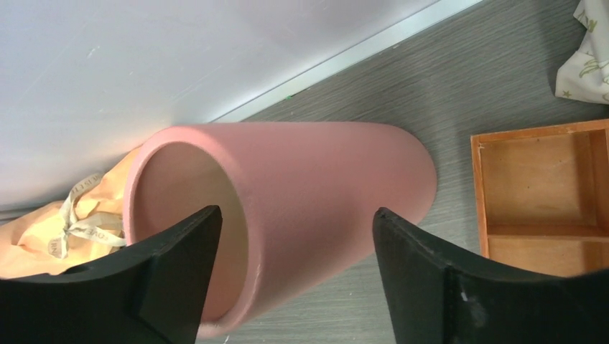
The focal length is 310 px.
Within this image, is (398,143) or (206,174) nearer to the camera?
(206,174)

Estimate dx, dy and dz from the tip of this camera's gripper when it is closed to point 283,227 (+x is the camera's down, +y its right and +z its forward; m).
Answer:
(0.001, -0.003, -0.036)

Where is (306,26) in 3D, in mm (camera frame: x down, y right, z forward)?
(-153, 6, 317)

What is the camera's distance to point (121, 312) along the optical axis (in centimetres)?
6.8

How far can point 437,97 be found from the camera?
1.068ft

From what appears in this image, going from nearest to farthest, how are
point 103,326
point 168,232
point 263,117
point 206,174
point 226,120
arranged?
point 103,326 → point 168,232 → point 206,174 → point 263,117 → point 226,120

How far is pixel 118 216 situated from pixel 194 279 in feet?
1.798

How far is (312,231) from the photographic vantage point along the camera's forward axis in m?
0.127

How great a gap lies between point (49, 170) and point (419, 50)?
0.615 m

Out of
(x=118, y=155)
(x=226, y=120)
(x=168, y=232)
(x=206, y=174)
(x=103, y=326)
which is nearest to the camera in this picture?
(x=103, y=326)

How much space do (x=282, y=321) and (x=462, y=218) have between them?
287 mm

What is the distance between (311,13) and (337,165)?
0.688 ft

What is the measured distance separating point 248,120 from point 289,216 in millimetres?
370

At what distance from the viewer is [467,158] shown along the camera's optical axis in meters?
0.314

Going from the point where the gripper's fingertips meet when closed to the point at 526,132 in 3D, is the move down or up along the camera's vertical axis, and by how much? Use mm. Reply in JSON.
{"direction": "up", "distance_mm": 53}

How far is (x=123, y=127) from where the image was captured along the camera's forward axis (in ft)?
1.473

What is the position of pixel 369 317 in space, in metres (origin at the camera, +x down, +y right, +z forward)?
(0.174, 0.084, 0.380)

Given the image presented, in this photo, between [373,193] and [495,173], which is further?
[495,173]

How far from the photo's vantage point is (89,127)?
16.44 inches

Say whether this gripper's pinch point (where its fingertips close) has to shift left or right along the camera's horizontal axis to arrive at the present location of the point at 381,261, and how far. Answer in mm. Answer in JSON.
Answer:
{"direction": "right", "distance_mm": 38}

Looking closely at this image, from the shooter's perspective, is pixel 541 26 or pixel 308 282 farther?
pixel 541 26

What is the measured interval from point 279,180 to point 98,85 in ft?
0.999

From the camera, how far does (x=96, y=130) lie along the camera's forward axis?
1.414ft

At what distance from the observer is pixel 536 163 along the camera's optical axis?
0.924 feet

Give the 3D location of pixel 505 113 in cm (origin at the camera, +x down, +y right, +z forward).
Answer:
(-6.0, 19.6, 29.4)

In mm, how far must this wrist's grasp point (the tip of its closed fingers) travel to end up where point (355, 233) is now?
35

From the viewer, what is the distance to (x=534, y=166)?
0.927 ft
